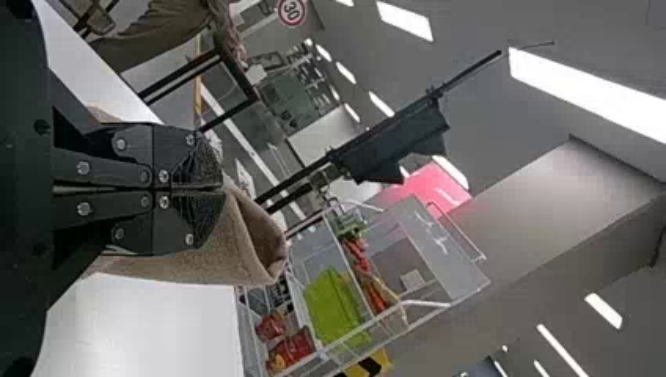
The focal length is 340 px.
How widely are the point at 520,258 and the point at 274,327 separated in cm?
147.4

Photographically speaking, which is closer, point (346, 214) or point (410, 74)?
point (346, 214)

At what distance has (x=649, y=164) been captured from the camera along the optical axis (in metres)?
2.011

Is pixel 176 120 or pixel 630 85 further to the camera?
pixel 176 120

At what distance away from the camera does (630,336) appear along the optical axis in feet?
10.666

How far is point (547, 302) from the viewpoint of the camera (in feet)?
7.440

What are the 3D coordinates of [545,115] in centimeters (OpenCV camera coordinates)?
(185.8, -64.1, 303.0)

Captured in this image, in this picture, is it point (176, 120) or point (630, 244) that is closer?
point (630, 244)

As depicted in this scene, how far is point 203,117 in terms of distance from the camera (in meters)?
4.576

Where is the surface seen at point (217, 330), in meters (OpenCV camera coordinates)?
(-0.194, 0.231, 0.545)

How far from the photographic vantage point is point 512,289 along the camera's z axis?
6.590 ft

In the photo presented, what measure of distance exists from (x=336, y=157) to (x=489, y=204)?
3.650 feet

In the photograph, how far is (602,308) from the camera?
132.17 inches

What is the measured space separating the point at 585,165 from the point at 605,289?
1696 millimetres

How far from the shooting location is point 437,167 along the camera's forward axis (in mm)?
3017

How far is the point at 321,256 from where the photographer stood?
215.1 centimetres

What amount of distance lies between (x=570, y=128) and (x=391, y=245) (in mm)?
1814
